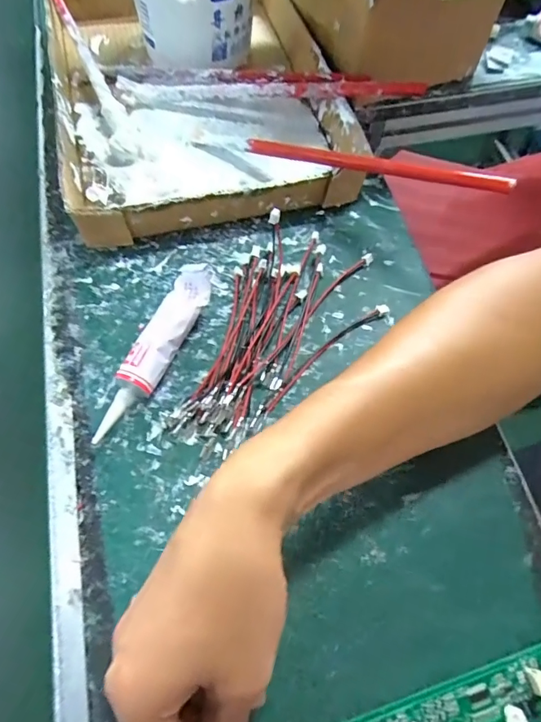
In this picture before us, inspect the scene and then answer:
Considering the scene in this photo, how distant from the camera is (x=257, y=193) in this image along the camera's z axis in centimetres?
33.9

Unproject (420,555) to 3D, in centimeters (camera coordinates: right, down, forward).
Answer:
(8.8, 11.4, 26.3)

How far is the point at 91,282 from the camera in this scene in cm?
33.7

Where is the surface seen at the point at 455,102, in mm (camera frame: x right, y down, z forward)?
(184, -257, 447)

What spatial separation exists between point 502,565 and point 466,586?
0.084 ft

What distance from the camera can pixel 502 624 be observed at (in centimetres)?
25.0

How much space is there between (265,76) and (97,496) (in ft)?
1.22

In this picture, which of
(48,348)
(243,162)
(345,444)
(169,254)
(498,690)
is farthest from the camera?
(243,162)

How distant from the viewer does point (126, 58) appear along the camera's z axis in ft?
1.52

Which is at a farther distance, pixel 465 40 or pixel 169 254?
pixel 465 40

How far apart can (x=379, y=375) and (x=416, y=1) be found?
1.042ft

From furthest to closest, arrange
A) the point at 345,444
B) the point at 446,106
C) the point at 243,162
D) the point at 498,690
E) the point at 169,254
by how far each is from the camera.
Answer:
1. the point at 446,106
2. the point at 243,162
3. the point at 169,254
4. the point at 498,690
5. the point at 345,444

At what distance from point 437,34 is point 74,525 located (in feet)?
1.59

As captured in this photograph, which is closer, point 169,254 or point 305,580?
point 305,580

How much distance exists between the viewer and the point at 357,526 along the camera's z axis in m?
0.27

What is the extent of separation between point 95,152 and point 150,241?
0.364ft

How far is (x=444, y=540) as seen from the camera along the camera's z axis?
10.51 inches

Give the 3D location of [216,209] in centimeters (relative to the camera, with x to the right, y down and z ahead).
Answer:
(-4.2, -11.6, 34.5)

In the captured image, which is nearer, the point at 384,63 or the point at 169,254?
the point at 169,254

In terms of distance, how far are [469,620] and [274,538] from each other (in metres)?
0.15

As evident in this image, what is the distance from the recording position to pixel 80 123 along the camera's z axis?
41.2 cm

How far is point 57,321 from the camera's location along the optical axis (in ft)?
1.06

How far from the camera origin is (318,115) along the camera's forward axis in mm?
420
